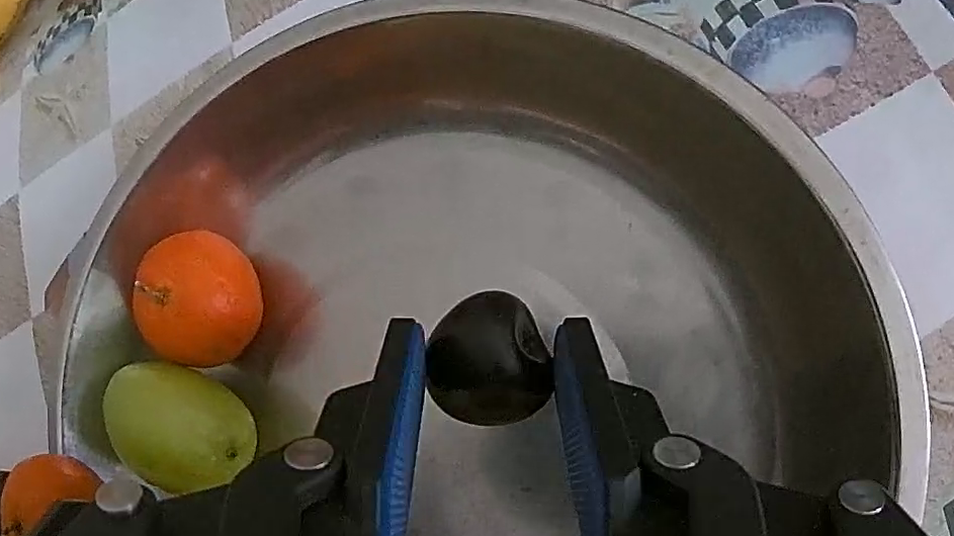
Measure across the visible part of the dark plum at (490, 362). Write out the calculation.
Real span ≈ 2.8 cm
Opposite edges: (490, 290), (490, 426)
Apparent span = 426 - 290 = 136 px
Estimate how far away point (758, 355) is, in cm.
13.4
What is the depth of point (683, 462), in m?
0.07
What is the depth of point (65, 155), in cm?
22.8
